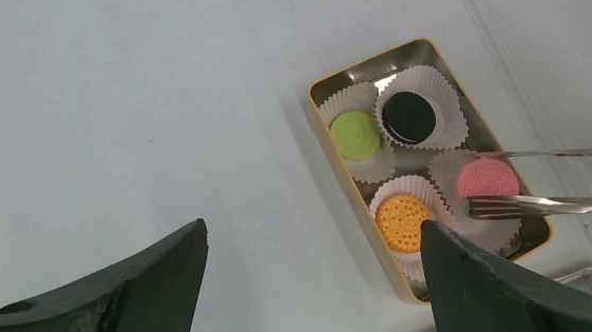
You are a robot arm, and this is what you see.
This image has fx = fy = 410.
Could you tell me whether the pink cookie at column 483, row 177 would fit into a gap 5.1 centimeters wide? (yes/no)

yes

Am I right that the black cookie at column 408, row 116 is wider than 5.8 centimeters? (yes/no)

no

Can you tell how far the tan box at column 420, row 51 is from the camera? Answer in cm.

34.5

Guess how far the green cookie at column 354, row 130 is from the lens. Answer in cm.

35.6

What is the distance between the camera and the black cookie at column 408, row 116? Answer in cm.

34.9

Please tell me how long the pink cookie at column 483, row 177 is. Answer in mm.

44

